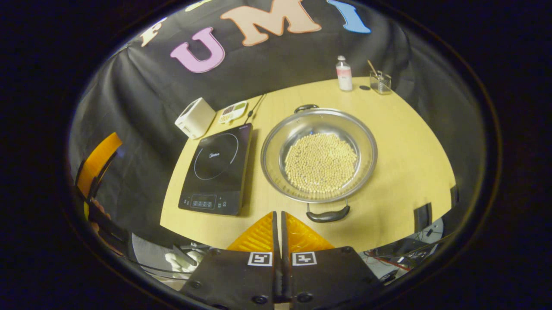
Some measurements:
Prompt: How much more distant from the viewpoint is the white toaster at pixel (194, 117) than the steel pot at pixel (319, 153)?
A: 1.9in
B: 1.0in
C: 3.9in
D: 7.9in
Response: D

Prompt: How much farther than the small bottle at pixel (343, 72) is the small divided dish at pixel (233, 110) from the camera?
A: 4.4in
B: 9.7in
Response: B

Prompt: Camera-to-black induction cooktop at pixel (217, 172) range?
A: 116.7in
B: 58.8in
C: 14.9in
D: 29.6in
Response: C

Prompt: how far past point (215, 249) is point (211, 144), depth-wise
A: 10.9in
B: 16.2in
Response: B

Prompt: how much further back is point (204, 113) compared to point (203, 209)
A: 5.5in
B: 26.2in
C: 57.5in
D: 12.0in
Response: D

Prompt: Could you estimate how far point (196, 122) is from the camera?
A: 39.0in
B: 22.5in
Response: B

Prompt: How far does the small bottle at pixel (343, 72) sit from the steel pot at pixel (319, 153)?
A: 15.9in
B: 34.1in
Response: A

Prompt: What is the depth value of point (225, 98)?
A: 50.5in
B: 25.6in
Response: B

